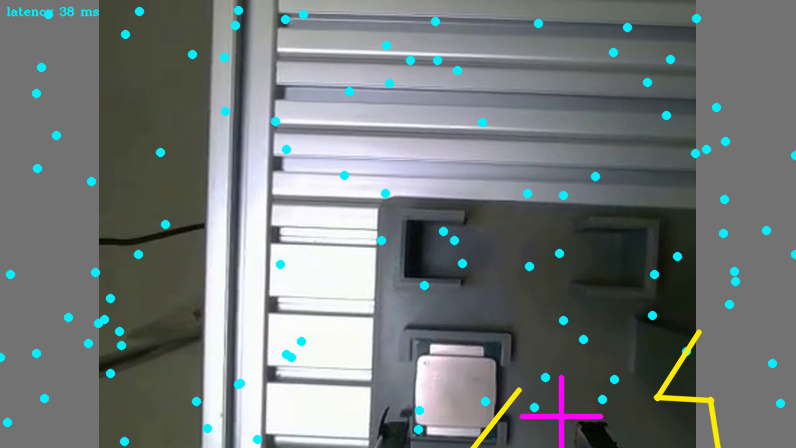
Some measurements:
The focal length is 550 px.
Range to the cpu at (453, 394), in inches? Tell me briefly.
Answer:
Looks like 11 inches.
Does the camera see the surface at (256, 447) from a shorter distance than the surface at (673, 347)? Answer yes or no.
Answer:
No.
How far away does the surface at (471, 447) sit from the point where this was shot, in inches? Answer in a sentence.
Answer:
That's 12 inches.
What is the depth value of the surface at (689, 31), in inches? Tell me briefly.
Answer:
12 inches from the camera.
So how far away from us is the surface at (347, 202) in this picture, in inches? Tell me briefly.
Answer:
12 inches from the camera.
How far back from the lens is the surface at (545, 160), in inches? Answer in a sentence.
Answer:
It's about 12 inches away.
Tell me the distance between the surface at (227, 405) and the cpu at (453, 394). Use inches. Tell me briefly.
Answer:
Just about 5 inches.
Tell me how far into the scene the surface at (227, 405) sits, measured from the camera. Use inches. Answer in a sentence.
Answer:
The surface at (227, 405) sits about 12 inches away.
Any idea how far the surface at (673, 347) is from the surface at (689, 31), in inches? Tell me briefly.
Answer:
7 inches
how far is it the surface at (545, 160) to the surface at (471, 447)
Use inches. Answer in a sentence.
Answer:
I get 6 inches.
